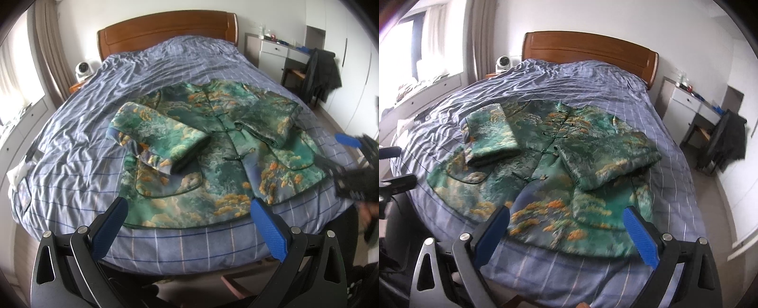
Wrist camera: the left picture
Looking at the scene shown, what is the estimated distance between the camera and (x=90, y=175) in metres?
0.329

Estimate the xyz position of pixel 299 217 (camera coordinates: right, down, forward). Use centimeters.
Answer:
(25.1, 13.8, 23.9)

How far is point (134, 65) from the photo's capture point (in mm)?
1090

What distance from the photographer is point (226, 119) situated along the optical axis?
418mm

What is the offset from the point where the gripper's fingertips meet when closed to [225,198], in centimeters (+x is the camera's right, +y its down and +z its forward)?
(7.1, 4.5, 13.1)

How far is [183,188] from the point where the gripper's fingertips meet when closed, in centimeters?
14.6

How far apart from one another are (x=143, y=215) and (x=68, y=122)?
25.20 inches

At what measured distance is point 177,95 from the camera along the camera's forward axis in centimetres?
55.3

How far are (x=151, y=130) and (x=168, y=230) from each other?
0.251m

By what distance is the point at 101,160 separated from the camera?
14.04 inches

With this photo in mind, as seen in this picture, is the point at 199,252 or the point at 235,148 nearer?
the point at 199,252

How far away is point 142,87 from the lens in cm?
63.8

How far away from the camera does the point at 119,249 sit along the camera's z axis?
0.230 meters

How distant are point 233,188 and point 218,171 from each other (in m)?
0.049

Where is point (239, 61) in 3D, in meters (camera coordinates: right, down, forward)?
(0.464, -0.862, 1.049)

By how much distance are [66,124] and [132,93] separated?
0.362 meters

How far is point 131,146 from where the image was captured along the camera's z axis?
32.6 centimetres

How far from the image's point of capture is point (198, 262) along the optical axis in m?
0.226

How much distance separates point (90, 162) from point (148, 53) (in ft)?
4.773

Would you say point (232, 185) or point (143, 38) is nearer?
point (232, 185)

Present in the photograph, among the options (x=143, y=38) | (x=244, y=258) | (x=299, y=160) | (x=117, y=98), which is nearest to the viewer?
(x=244, y=258)

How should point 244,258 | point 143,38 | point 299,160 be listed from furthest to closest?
point 143,38 > point 299,160 > point 244,258

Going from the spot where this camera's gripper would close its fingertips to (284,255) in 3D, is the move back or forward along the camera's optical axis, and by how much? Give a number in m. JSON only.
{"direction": "back", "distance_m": 0.080}

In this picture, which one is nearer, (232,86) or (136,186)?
(136,186)

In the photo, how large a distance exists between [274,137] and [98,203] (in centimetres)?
45.5

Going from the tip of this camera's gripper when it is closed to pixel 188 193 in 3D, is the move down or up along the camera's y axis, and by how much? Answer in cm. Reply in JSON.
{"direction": "down", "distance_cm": 3.5}

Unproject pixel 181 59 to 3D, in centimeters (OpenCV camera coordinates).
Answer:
(-5.6, -86.2, 110.0)
